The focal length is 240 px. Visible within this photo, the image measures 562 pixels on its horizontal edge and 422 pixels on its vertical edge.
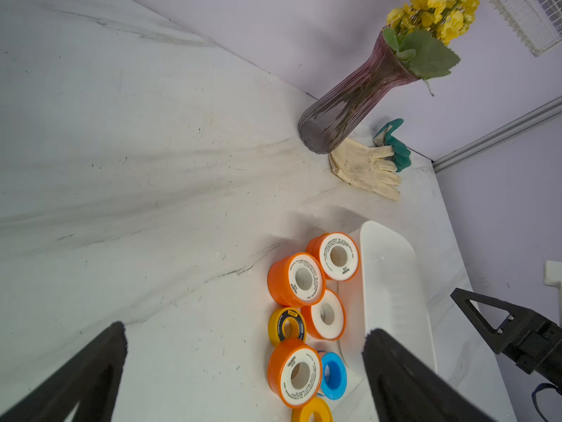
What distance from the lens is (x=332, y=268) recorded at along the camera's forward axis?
37.7 cm

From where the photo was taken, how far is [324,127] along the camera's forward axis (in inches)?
19.34

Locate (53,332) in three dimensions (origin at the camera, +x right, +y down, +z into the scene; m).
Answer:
(-0.226, 0.114, 0.210)

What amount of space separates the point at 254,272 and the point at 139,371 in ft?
0.588

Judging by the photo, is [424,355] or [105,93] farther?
[424,355]

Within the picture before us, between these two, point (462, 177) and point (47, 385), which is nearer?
point (47, 385)

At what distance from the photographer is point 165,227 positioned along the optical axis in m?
0.306

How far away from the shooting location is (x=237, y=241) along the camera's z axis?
36.2 centimetres

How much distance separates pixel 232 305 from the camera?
325 mm

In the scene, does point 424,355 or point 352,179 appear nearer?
point 424,355

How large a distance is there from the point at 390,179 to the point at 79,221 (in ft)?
2.215

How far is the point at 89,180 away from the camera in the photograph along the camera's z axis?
27.1 cm

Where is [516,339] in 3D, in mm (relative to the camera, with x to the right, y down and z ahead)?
(291, 151, 336)

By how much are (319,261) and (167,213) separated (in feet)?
0.768

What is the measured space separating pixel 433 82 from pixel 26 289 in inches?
32.54

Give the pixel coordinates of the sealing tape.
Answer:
(296,279)

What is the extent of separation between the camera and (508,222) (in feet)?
2.456

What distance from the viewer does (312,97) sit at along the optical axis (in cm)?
61.9
